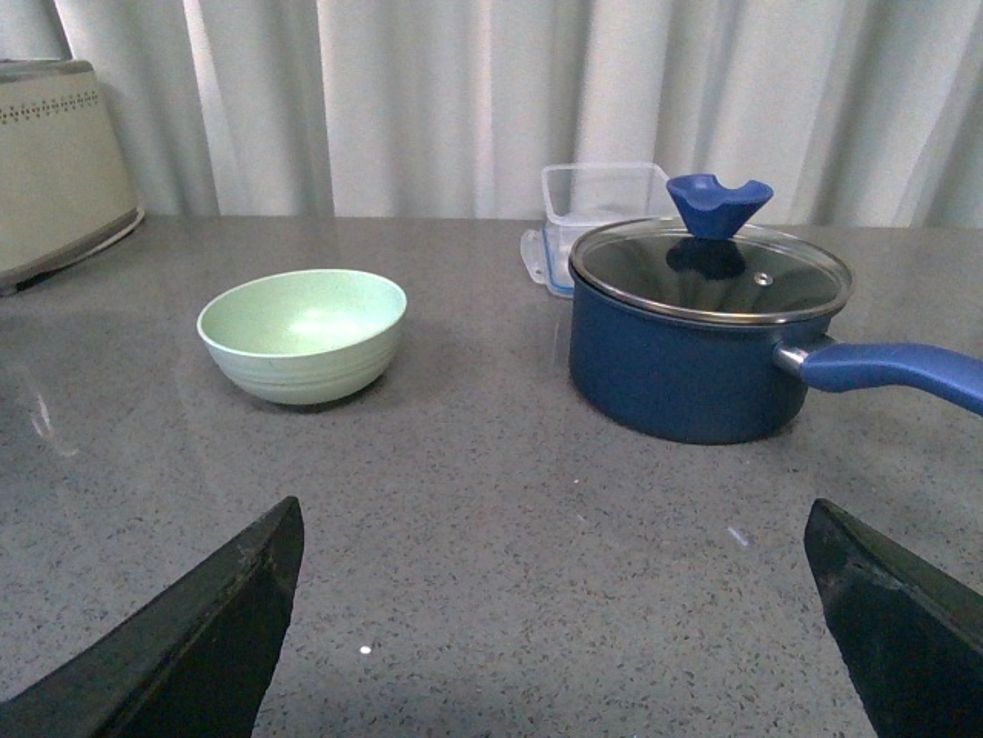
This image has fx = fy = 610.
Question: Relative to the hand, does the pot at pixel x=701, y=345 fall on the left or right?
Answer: Right

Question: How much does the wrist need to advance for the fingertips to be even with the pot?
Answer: Around 22 cm

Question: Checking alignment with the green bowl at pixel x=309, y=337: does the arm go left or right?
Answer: Left

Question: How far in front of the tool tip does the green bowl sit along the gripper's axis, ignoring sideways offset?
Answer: Around 34 cm

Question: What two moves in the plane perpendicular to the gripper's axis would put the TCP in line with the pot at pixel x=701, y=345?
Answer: 10 cm to the right, then 8 cm down

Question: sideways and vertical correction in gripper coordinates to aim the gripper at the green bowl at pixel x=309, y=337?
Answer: 15 cm to the left, then 14 cm down

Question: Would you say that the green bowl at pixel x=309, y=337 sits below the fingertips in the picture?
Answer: No

